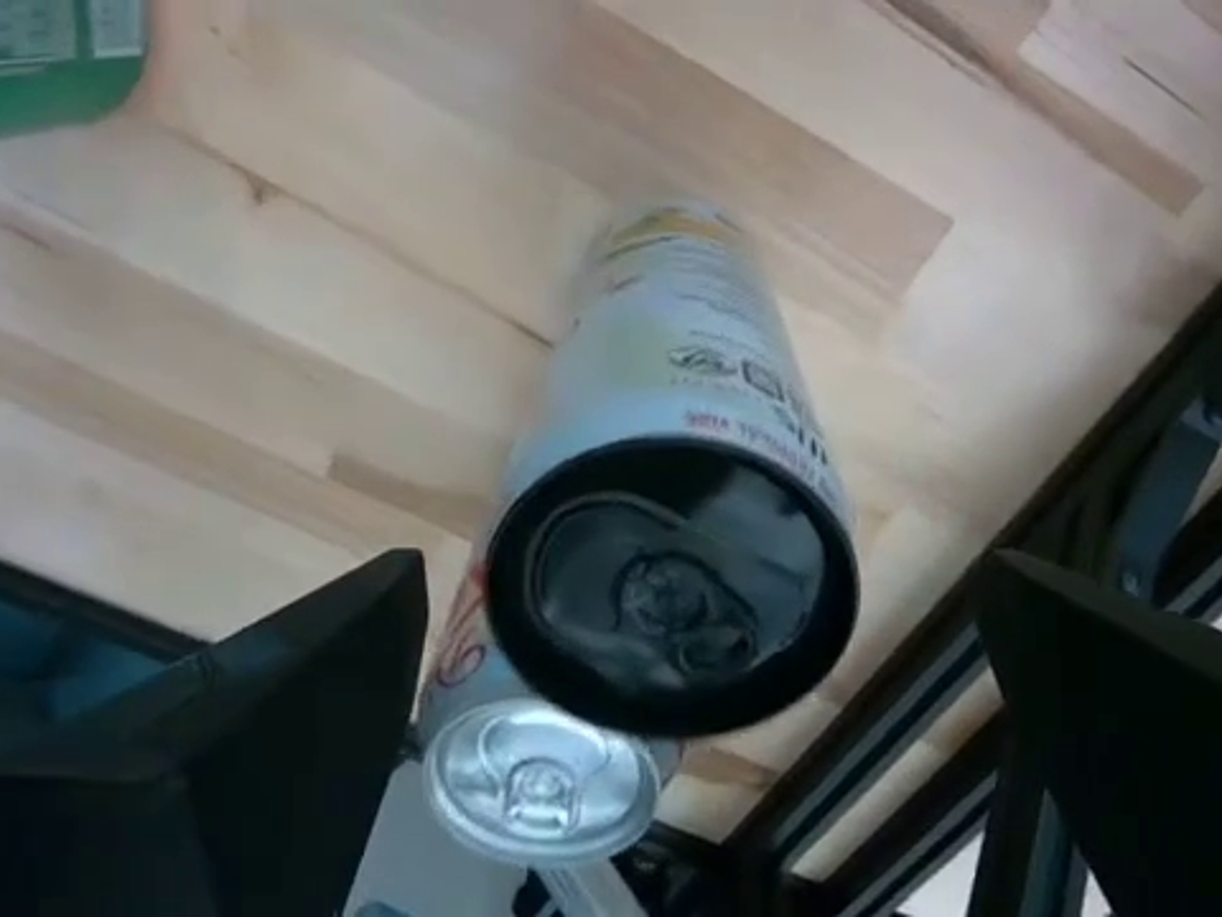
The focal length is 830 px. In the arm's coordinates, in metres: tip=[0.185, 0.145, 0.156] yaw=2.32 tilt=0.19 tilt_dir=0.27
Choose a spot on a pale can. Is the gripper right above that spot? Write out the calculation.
Pale can: at (650, 380)
Going straight down, the gripper lands at: (724, 539)
Error right in the image ≈ -0.012 m
Error up in the image ≈ 0.018 m
Image right, in the arm's axes = (cos(yaw), sin(yaw)) = (cos(2.32), sin(2.32)) = (-0.681, 0.732)
Image up, in the arm's axes = (-sin(yaw), cos(yaw)) = (-0.732, -0.681)
Move = error right × image right + error up × image up = -0.012 × (-0.681, 0.732) + 0.018 × (-0.732, -0.681) = (-0.005, -0.021) m
Goal = tip + move = (0.185, 0.145) + (-0.005, -0.021) = (0.180, 0.124) m
Length of the move = √((-0.005)² + (-0.021)²) = 0.022 m
Lined up (within 0.02 m)? 0.022 ≥ 0.02, so no
